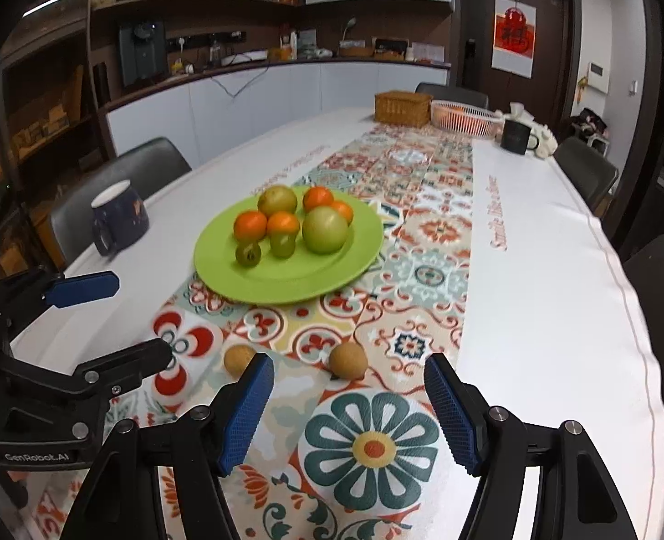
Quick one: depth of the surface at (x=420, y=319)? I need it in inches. 9.5in
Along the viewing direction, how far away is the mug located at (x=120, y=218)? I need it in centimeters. 32.6cm
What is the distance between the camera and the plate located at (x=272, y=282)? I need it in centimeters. 26.7cm
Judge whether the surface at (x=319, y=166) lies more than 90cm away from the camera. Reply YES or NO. NO
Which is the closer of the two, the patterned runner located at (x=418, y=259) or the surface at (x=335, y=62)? the patterned runner located at (x=418, y=259)
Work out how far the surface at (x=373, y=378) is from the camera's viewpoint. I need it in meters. 0.201m
